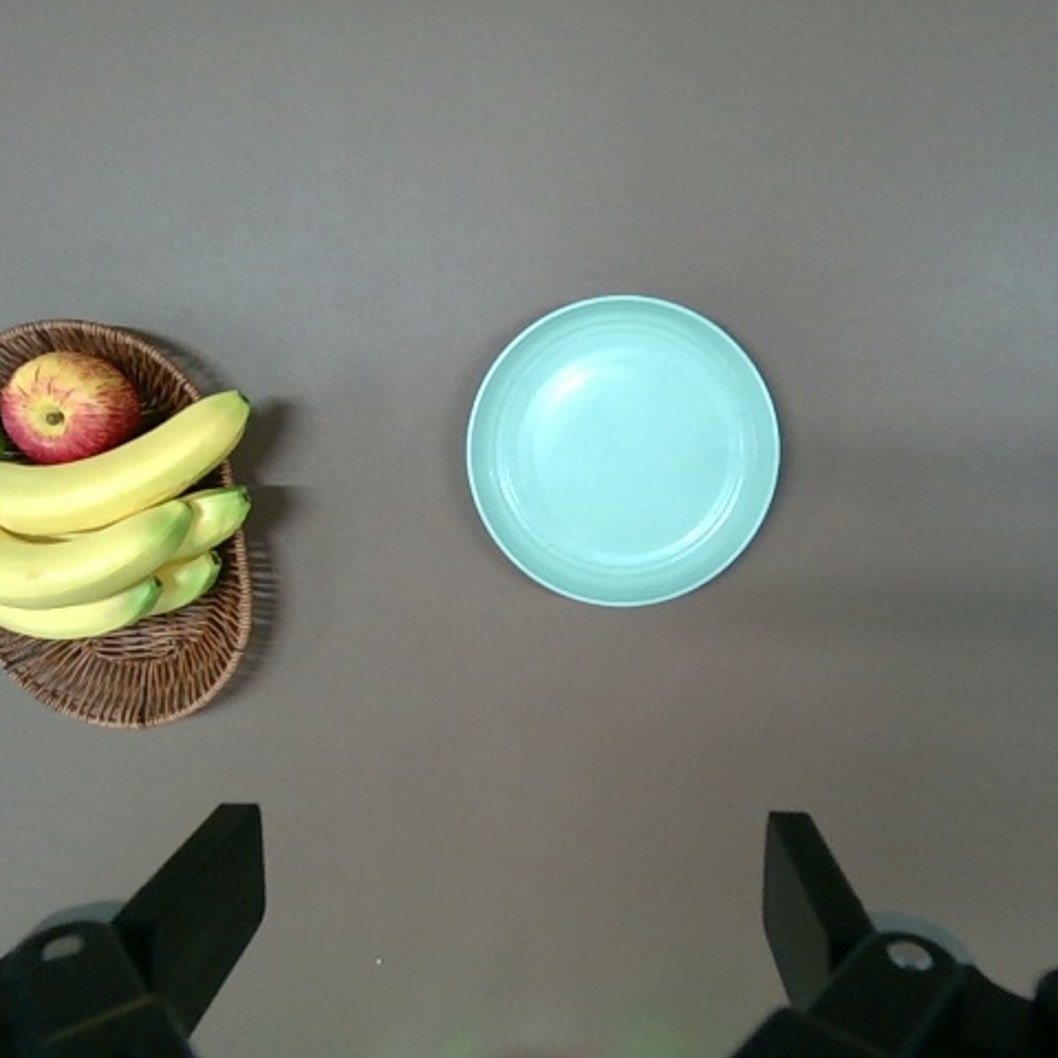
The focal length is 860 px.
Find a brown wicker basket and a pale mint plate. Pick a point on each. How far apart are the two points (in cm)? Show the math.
Brown wicker basket: pixel (120, 675), depth ~ 61.3 cm
Pale mint plate: pixel (624, 446), depth ~ 56.3 cm
Difference across the image ~ 39.5 cm
Depth difference = 61.3 - 56.3 = 5.0 cm
Distance = sqrt(difference across the image**2 + depth difference**2) = sqrt(39.5**2 + 5.0**2) = 39.8 cm
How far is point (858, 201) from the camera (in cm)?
53.0
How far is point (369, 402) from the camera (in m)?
0.574
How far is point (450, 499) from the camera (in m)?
0.584
